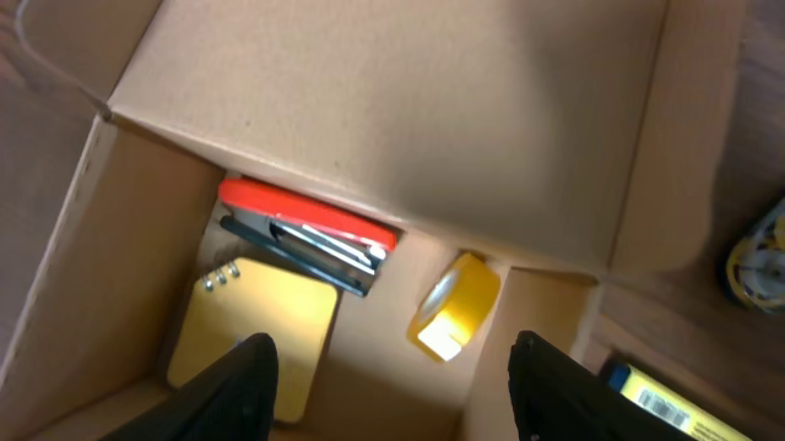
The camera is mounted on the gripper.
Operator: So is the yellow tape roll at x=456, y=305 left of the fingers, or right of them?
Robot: right
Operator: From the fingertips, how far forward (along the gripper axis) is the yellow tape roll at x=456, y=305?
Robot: 8.3 cm
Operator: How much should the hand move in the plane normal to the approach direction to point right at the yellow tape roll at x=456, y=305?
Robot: right: 3.2 cm, down: 4.5 cm
